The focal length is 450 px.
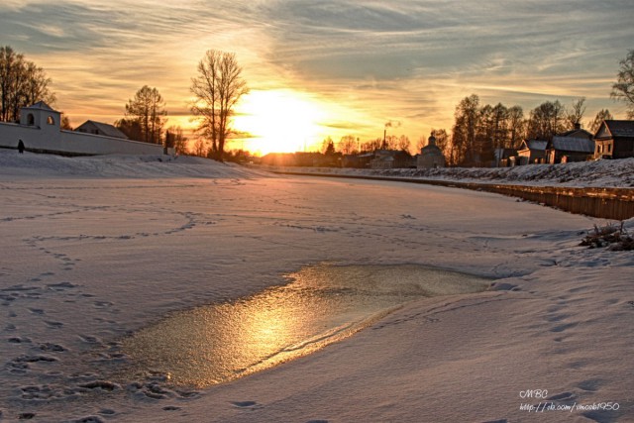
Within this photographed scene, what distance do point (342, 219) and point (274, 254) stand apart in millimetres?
5141

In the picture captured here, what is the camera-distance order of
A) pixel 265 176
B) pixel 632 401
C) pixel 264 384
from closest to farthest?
pixel 632 401
pixel 264 384
pixel 265 176

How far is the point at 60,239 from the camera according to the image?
309 inches

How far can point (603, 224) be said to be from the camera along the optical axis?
12.8 m

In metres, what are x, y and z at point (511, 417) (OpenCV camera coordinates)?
(1.03, 1.09, 2.39)

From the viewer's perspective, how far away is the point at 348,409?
2.66 m

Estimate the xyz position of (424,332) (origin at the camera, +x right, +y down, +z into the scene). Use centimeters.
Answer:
(97, 109, 407)

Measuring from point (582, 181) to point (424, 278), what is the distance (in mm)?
26087

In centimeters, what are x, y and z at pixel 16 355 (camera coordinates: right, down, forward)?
(-231, 110, 348)

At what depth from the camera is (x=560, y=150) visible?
5847 cm

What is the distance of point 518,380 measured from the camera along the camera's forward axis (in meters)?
2.82

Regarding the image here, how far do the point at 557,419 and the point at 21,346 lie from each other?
3834 millimetres

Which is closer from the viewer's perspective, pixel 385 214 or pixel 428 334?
pixel 428 334

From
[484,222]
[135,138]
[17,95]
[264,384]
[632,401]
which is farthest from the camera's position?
[135,138]

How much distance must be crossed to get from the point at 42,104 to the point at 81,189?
22978mm

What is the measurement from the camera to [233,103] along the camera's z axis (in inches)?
1935

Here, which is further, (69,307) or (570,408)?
(69,307)

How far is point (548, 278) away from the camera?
6148 mm

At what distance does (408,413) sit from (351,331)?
173 cm

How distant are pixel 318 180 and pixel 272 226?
95.1 ft

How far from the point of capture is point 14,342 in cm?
368

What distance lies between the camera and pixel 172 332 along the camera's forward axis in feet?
13.8

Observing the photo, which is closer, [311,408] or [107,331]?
[311,408]
